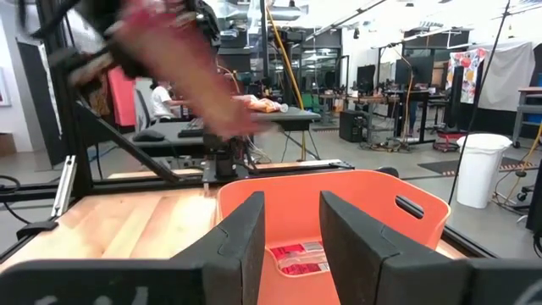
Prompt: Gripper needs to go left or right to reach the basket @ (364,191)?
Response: In this image, the basket @ (364,191) sits on the gripper's right.

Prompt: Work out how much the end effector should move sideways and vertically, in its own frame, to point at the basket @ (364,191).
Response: In the gripper's frame, pointing the fingers straight at the basket @ (364,191) calls for a shift of 14.4 centimetres right and 16.0 centimetres down.

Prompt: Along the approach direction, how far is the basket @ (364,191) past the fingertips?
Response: Ignoring sideways offset, the basket @ (364,191) is ahead of the fingertips along the gripper's axis by 30.1 centimetres.

